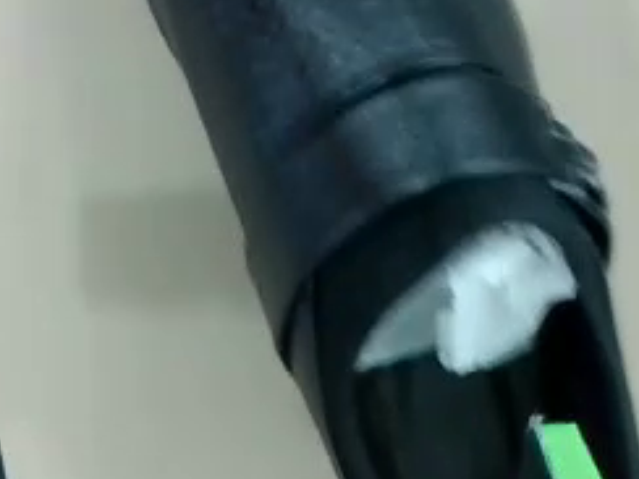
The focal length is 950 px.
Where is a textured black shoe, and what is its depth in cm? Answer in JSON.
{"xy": [422, 213], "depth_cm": 16.3}
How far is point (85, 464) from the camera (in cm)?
26.6
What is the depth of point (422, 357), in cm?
19.6
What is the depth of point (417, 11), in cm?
18.6
